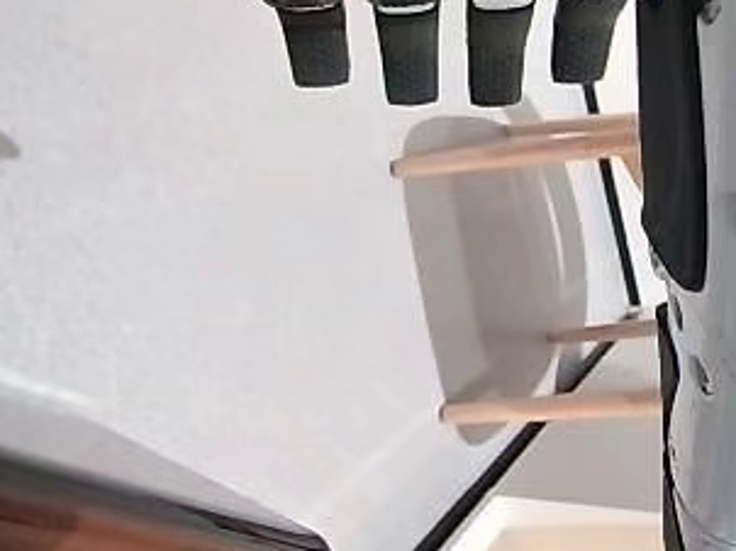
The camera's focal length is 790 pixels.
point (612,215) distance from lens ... 151.5cm.
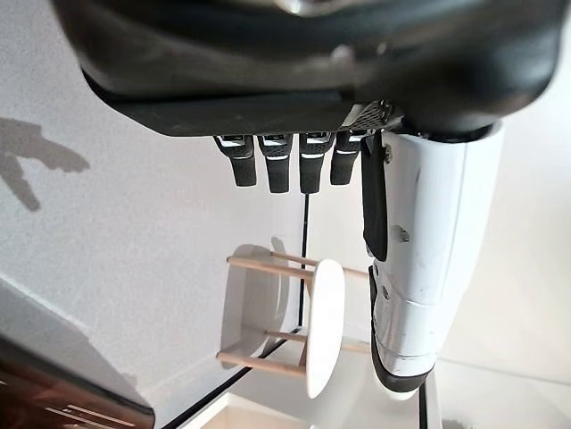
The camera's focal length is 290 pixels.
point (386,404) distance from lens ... 95.1cm.
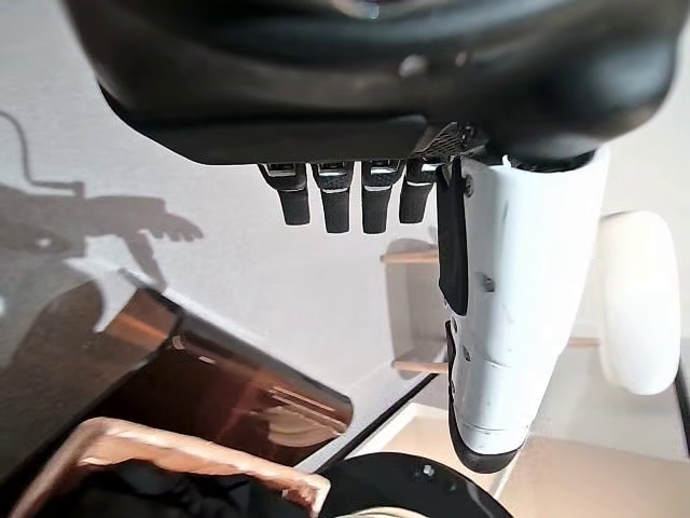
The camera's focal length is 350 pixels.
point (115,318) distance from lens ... 54.6cm.
